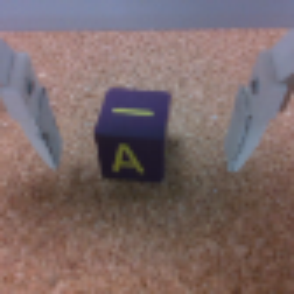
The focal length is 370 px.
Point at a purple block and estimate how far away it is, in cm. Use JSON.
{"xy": [131, 127], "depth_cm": 17.6}
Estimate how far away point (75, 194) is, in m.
0.192
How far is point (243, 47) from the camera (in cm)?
27.7
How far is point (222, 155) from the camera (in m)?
0.208
